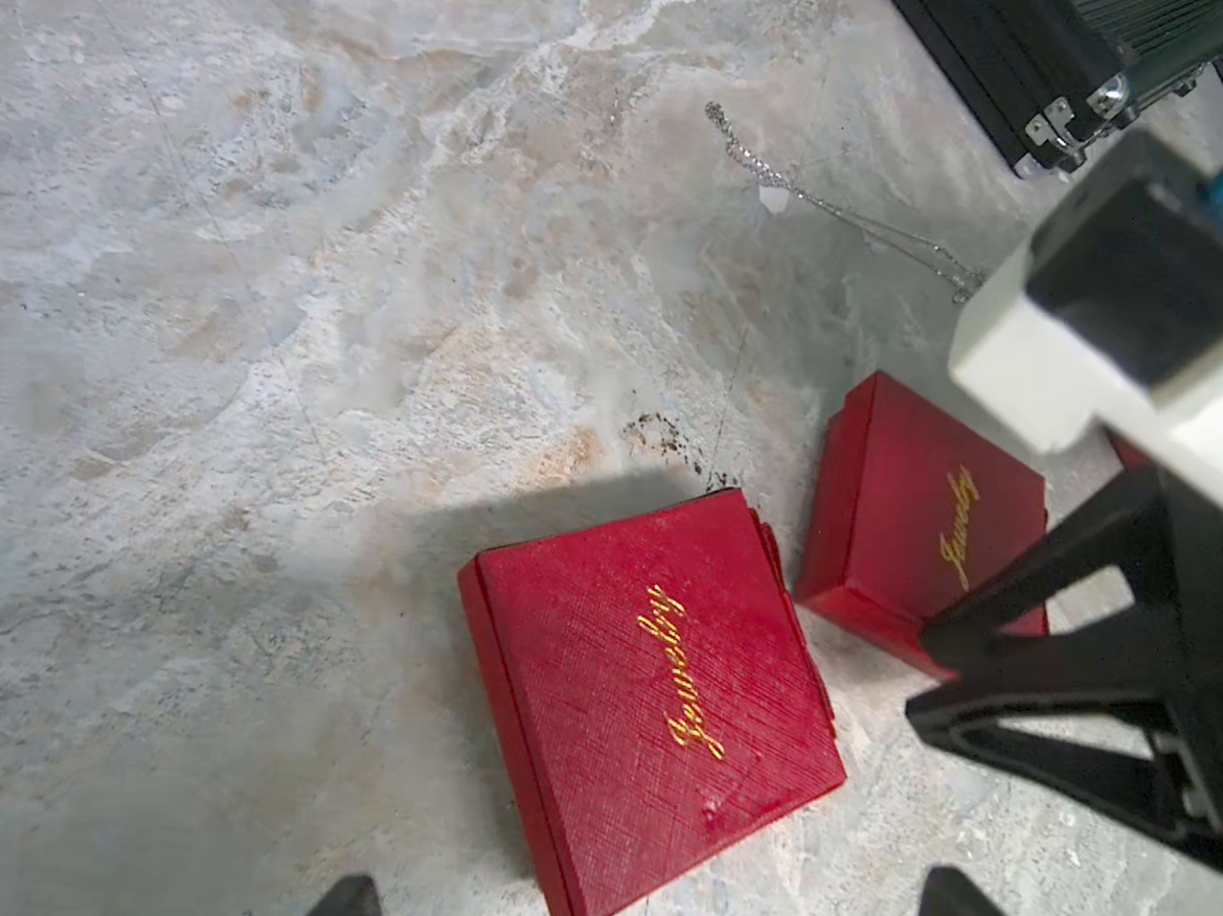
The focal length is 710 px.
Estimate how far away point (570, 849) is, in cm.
16.3
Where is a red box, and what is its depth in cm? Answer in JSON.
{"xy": [658, 702], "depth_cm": 18.1}
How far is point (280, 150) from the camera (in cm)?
22.6
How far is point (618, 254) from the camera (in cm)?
27.0
